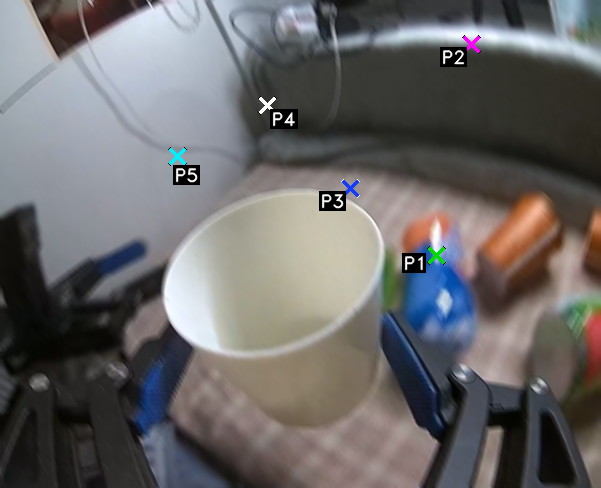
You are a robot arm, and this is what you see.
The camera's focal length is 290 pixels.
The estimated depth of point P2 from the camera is 0.232 meters.
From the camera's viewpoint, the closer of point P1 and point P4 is point P1.
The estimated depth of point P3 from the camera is 0.425 meters.
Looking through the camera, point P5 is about 0.505 meters away.
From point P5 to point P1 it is 0.478 meters.
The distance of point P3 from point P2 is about 0.269 meters.
